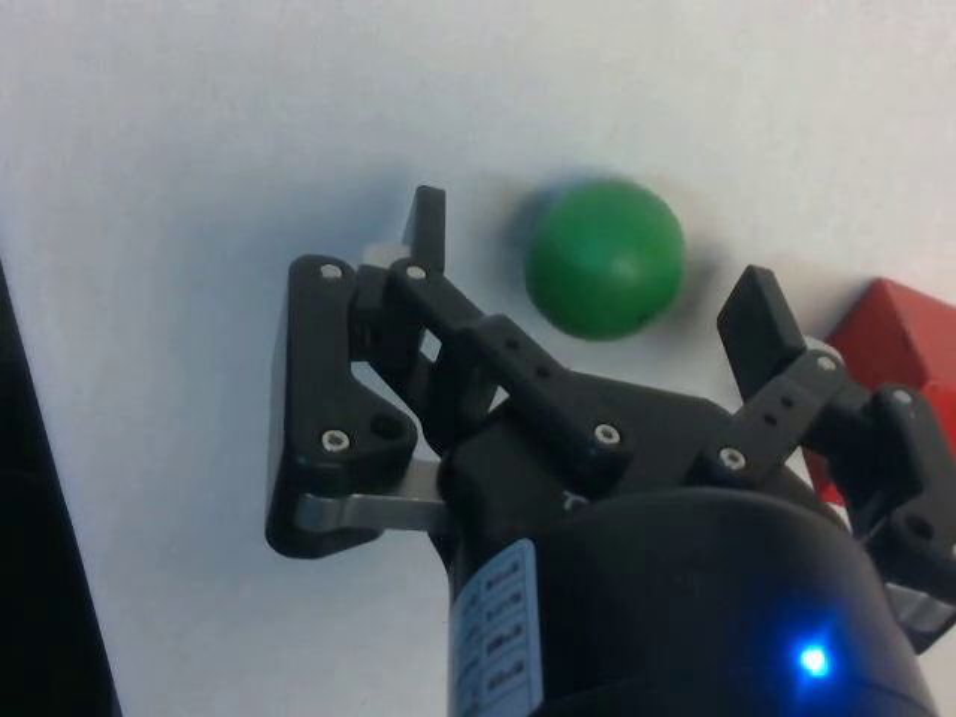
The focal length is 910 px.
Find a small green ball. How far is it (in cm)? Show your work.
Location: (607, 257)
Edges: (606, 178), (606, 339)
Apparent size = 339 - 178 = 161 px
Physical size: about 4.2 cm
Distance = focal length * physical size / apparent size = 910 * 4.2 / 161 = 23.7 cm
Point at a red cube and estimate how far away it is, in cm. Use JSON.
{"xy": [896, 336], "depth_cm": 25.2}
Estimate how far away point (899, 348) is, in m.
0.248
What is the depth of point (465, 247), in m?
0.274
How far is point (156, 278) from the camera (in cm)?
29.0
